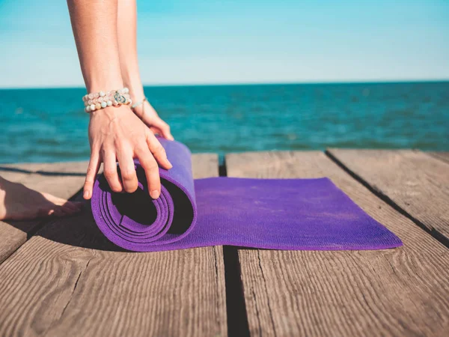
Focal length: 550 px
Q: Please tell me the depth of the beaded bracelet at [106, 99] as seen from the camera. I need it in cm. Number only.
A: 82.0
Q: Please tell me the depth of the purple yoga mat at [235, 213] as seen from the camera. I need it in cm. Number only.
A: 95.3
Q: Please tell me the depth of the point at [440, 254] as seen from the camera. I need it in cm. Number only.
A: 80.8
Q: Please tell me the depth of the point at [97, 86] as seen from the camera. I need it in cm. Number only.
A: 83.9
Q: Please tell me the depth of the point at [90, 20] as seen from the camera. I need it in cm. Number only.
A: 81.8
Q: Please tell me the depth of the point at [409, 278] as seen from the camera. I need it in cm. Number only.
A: 73.8
